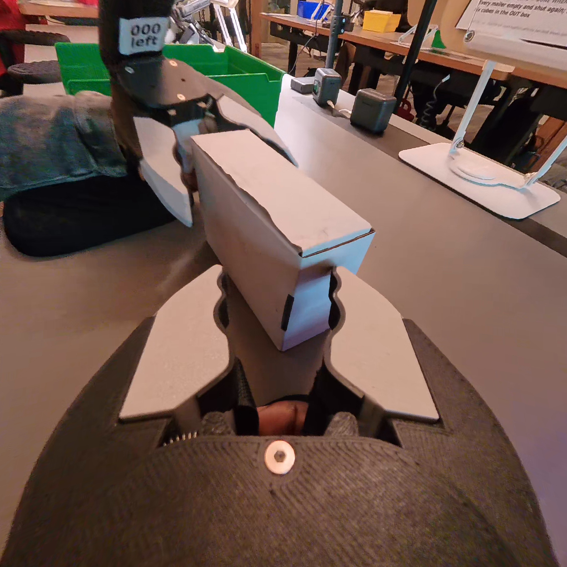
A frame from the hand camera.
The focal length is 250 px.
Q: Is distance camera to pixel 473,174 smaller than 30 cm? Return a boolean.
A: false
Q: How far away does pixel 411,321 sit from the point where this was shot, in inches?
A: 4 in.
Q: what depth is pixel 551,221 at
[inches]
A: About 14 in from the camera.
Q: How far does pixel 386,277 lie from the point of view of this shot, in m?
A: Estimated at 0.27 m.
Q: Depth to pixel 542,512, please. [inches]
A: It's about 6 in away.
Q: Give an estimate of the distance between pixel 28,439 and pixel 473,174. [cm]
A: My estimate is 61 cm.
